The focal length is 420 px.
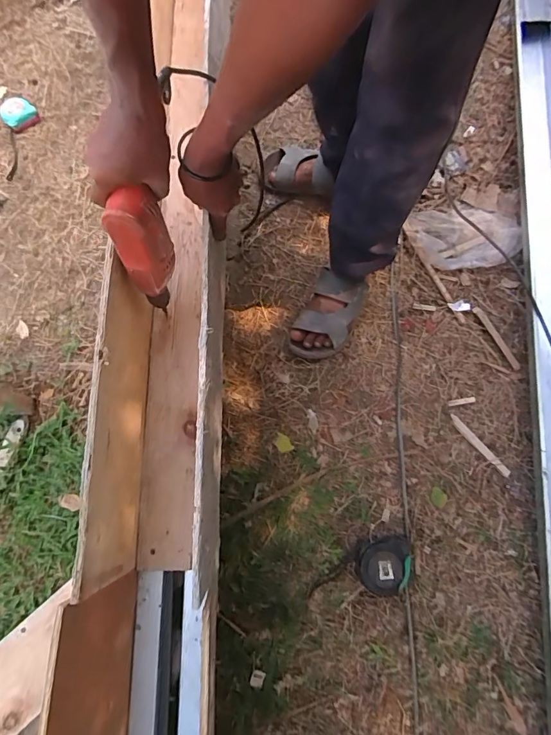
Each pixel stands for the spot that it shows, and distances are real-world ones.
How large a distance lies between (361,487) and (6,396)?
0.608 m

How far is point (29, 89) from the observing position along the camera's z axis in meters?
0.970

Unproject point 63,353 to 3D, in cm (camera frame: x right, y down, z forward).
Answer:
(-39.7, -2.6, 79.2)

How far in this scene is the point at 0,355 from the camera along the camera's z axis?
792mm

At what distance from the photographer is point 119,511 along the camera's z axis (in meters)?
0.532

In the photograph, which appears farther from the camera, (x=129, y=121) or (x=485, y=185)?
(x=485, y=185)

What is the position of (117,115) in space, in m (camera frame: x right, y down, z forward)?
(-0.149, -0.238, 0.398)

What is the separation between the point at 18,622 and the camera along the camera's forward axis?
687mm

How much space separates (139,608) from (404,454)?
1.637 ft

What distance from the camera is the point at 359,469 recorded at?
77.1cm

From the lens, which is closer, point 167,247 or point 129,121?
point 129,121

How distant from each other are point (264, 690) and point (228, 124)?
0.782 metres

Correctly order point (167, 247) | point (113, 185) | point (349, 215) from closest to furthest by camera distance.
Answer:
point (113, 185), point (167, 247), point (349, 215)

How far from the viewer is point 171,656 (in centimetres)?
63.2

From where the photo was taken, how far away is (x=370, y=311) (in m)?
0.865

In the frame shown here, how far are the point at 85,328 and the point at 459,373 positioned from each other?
73.0cm

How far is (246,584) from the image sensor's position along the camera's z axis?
27.60 inches

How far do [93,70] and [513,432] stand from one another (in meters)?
1.218

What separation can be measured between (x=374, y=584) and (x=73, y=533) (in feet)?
1.665

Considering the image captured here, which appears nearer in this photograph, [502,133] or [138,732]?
[138,732]

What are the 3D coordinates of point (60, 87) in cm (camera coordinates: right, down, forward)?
(-49.8, -65.0, 97.9)

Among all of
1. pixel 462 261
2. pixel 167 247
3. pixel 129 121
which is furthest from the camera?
pixel 462 261

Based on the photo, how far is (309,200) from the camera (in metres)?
0.908
